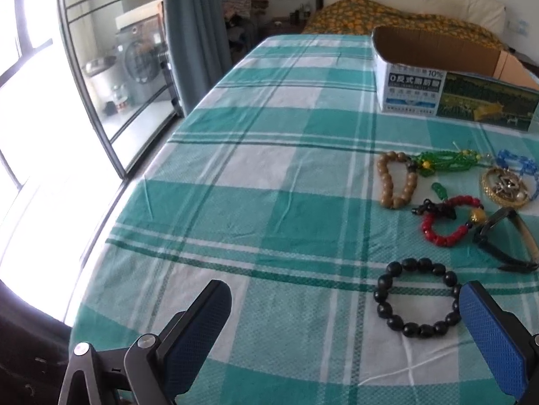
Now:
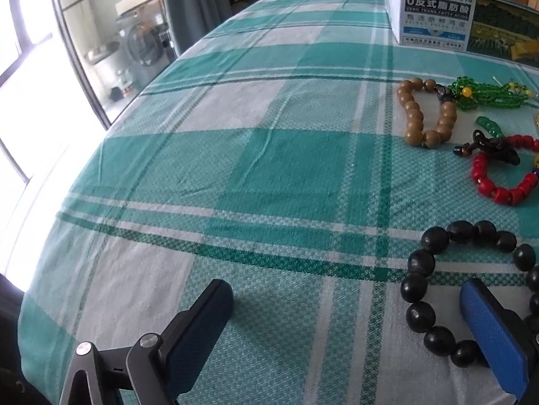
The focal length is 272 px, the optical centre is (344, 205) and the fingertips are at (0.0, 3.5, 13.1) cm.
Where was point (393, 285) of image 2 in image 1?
[370, 293]
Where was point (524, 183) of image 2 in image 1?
[457, 232]
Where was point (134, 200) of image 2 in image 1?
[192, 238]
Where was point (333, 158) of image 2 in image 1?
[334, 216]
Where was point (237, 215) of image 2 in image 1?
[276, 252]
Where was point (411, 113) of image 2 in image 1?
[385, 183]
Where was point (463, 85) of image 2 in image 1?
[424, 159]
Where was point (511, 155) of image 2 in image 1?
[451, 213]
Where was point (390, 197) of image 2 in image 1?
[368, 243]
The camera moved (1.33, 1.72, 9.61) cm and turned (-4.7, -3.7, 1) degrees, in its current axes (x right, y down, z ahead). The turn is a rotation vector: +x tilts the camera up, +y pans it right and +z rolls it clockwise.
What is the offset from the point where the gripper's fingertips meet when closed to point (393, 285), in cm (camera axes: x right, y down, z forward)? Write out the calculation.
In image 1: (370, 293)
Lens distortion: too large to triangulate
Estimated depth ≈ 11.4 cm
Right of the camera ≈ 2.2 cm
Down from the camera ≈ 3.5 cm
From the fingertips = (right, down, depth) - fingertips = (2.2, 3.5, 11.4) - (0.0, 3.5, 13.1) = (2.2, 0.0, -1.7) cm
Between the fingers? maybe
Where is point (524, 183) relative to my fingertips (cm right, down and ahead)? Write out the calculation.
In image 1: (457, 232)
Lens distortion: too large to triangulate
Estimated depth ≈ 13.7 cm
Right of the camera ≈ 10.8 cm
Down from the camera ≈ -1.3 cm
From the fingertips = (right, down, depth) - fingertips = (10.8, -1.3, 13.7) - (0.0, 3.5, 13.1) = (10.8, -4.8, 0.6) cm
Between the fingers? no
